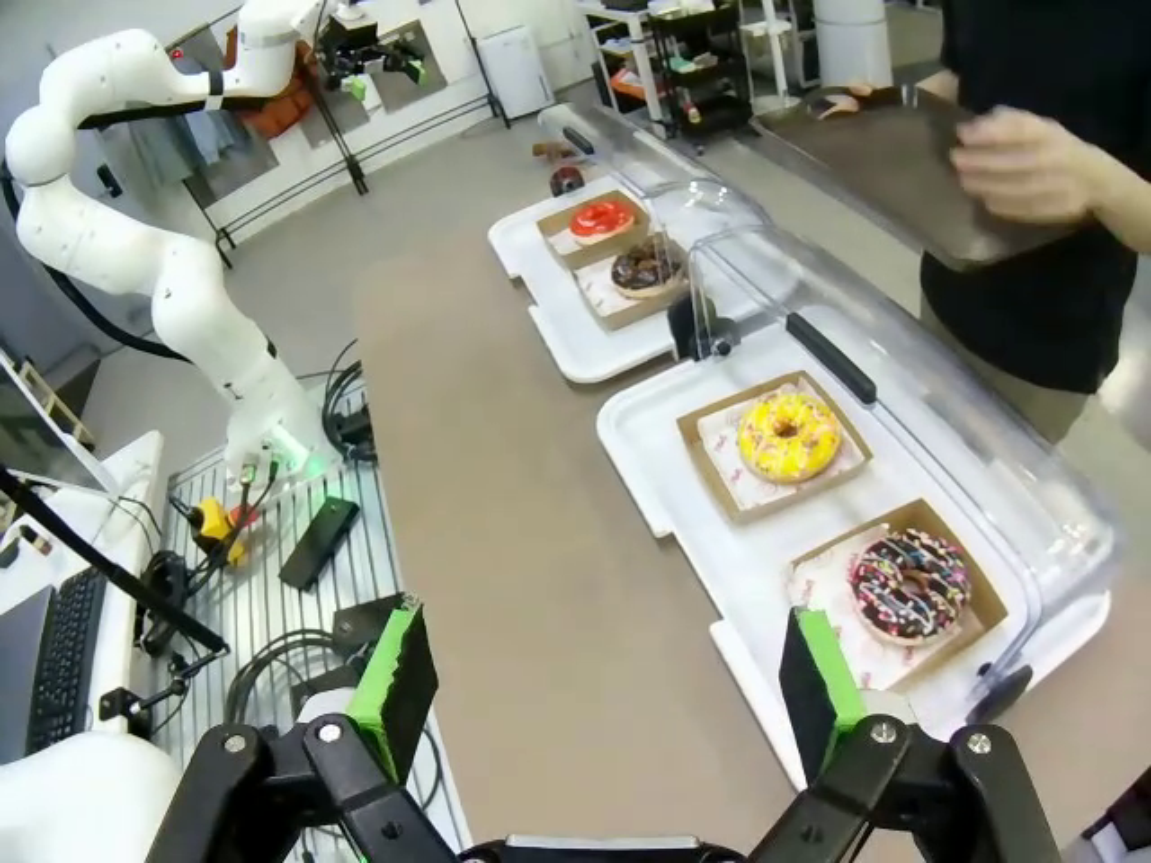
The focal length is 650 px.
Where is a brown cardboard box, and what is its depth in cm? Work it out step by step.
Pixel: (689, 423)
Endpoints: (701, 476), (843, 415)
Apparent size = sqrt((843 - 701)^2 + (476 - 415)^2) = 155 px
Actual size: about 14.7 cm
Depth = focal length * actual size / apparent size = 650 * 14.7 / 155 = 61.6 cm
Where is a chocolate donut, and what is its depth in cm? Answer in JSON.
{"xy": [650, 270], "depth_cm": 80.5}
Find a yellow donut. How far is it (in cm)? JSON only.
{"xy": [788, 435], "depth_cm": 58.5}
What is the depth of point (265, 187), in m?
3.69
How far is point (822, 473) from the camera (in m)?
0.56
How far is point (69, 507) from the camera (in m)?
1.03
